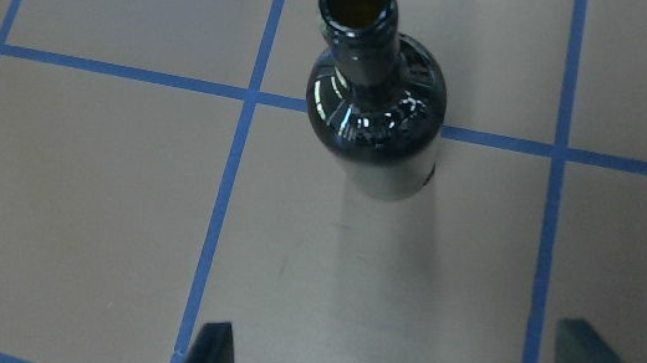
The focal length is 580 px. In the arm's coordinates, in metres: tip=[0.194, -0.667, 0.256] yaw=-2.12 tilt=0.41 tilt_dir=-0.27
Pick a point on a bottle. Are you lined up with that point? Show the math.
Bottle: at (375, 98)
Going straight down, the gripper lands at: (409, 317)
Offset right in the picture: about -0.007 m
Offset up in the picture: about 0.093 m
Picture right, in the arm's axes = (cos(yaw), sin(yaw)) = (cos(-2.12), sin(-2.12)) = (-0.522, -0.853)
Picture up, in the arm's axes = (-sin(yaw), cos(yaw)) = (0.853, -0.522)
Move = offset right * picture right + offset up * picture up = -0.007 * (-0.522, -0.853) + 0.093 * (0.853, -0.522) = (0.083, -0.043) m
New position = tip + move = (0.194, -0.667) + (0.083, -0.043) = (0.277, -0.710) m
Distance to move = sqrt(0.083^2 + (-0.043)^2) = 0.093 m
Lined up (within 0.02 m)? 0.093 >= 0.02, so no
